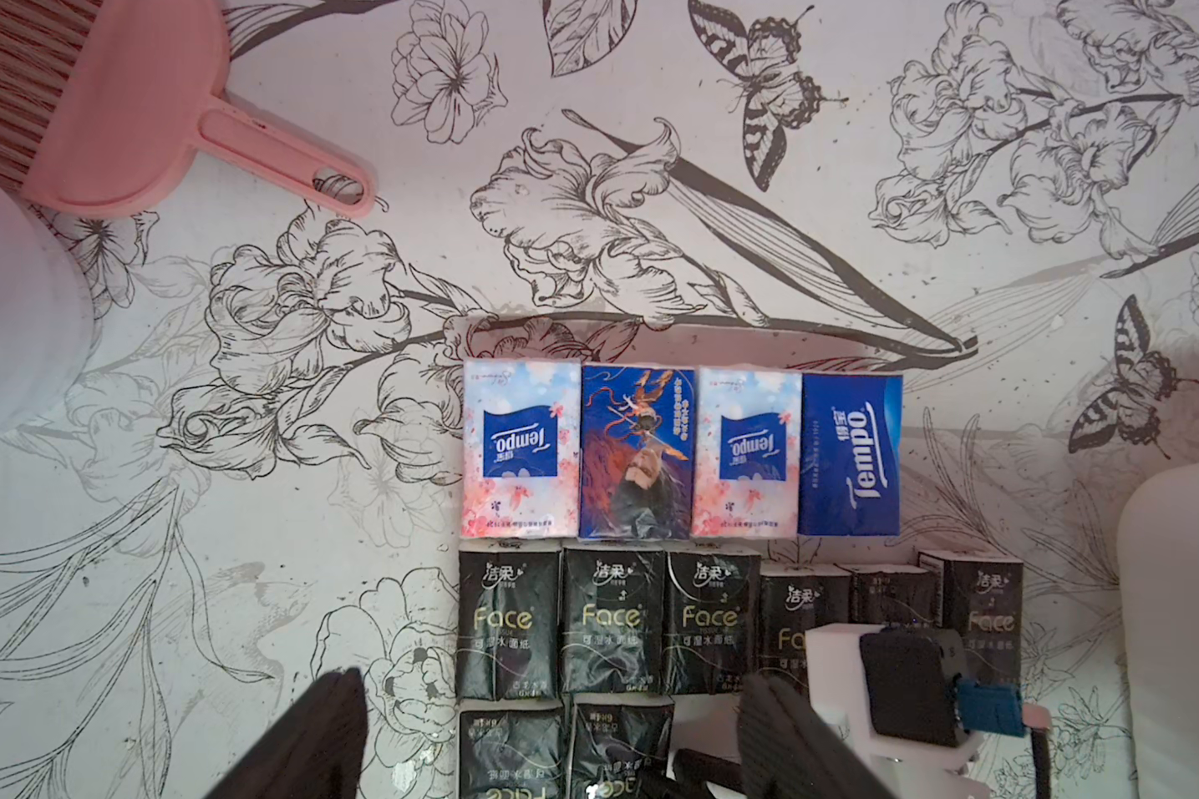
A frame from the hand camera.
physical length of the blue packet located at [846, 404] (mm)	71
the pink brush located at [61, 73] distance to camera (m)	0.245
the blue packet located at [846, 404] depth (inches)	10.4
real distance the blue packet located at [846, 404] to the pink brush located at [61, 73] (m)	0.377
